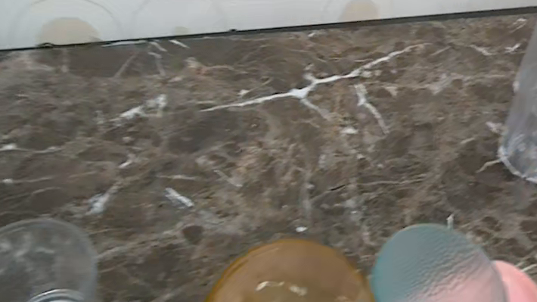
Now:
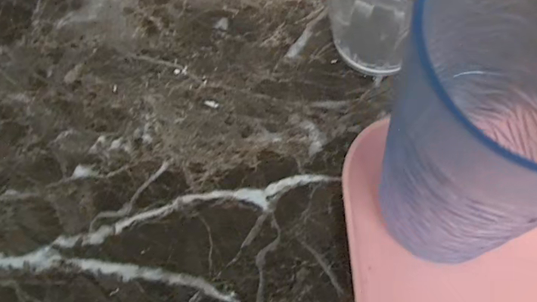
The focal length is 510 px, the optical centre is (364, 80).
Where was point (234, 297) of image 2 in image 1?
out of view
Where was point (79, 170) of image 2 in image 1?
out of view
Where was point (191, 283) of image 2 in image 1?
out of view
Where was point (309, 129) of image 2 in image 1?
out of view
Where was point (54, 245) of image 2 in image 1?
out of view
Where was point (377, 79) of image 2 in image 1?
out of view
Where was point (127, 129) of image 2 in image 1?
out of view
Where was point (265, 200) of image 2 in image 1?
out of view
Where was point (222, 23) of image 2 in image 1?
out of view
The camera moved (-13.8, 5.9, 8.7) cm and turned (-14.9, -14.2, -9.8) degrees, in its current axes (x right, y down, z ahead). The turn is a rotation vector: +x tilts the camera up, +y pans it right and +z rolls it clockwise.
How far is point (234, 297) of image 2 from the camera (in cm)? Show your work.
In image 1: out of view, so can't triangulate
Depth by eye ≈ 23.7 cm
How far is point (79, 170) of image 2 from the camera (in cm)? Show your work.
In image 1: out of view, so can't triangulate
Depth by eye ≈ 25.5 cm
